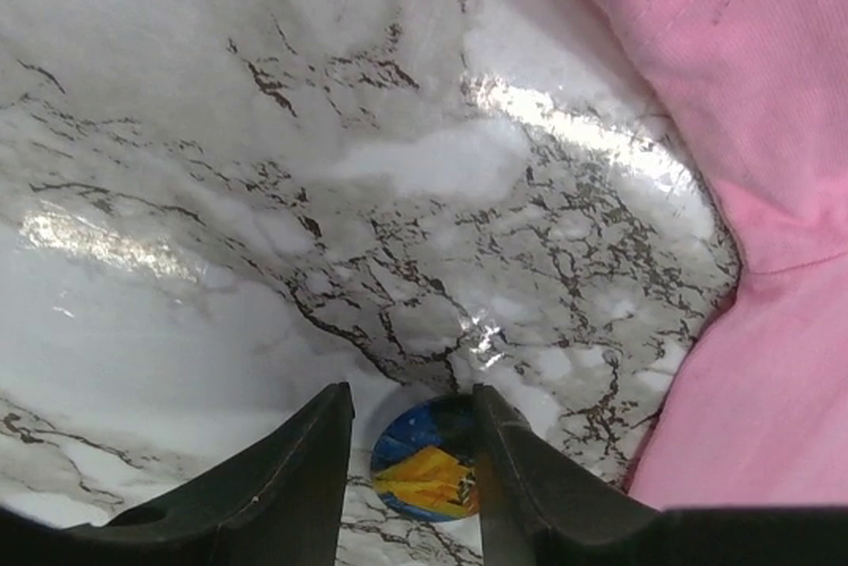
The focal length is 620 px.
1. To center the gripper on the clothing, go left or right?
Right.
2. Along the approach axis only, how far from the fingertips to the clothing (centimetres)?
2.7 centimetres.
